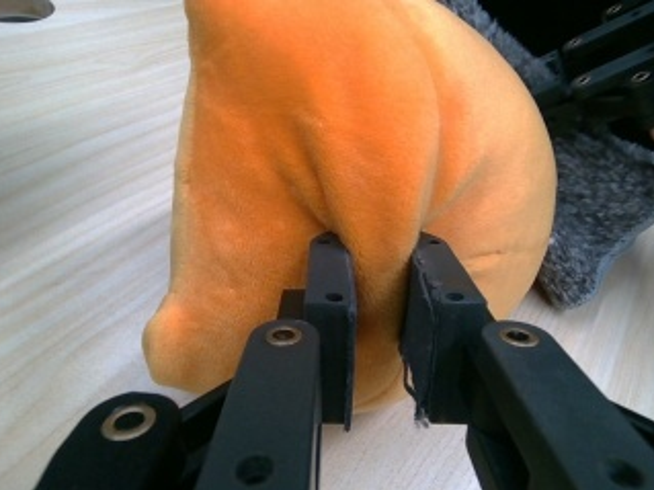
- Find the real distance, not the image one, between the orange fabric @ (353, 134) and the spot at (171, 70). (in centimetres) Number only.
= 24
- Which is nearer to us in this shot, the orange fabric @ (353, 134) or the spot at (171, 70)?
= orange fabric @ (353, 134)
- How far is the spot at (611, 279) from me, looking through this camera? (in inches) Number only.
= 9
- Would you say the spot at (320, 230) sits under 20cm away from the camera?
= Yes
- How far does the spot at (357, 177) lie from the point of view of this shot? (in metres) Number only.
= 0.09
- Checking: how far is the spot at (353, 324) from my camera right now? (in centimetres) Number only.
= 8
